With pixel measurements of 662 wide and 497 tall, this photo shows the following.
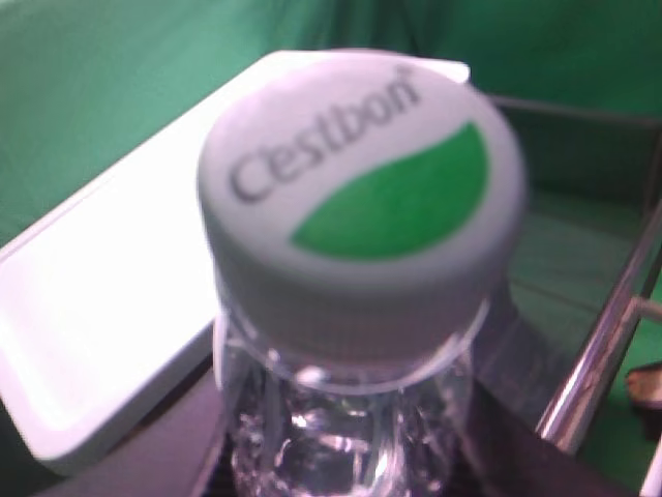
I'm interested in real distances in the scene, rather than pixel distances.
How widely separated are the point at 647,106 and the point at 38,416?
1.843 feet

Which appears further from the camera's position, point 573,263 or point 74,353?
point 573,263

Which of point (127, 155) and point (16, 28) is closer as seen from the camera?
point (16, 28)

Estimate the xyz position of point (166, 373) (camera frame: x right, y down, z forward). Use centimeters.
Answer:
(-8.6, 7.4, 26.8)

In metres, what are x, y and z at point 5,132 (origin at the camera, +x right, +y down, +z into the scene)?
(-0.263, -0.080, 0.415)

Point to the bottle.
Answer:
(357, 281)

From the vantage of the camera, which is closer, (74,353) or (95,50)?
(74,353)

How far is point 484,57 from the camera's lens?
58.3 cm

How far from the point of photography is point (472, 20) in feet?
1.845

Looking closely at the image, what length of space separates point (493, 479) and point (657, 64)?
52.4 centimetres

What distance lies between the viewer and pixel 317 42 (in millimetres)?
591

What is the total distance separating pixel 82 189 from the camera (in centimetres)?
46.2

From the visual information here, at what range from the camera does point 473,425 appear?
0.256ft

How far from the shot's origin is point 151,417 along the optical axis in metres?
0.266

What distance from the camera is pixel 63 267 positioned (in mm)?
382

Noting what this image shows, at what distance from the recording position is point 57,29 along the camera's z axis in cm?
42.0

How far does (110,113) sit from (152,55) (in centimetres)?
6.7

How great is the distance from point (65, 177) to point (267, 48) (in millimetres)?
243
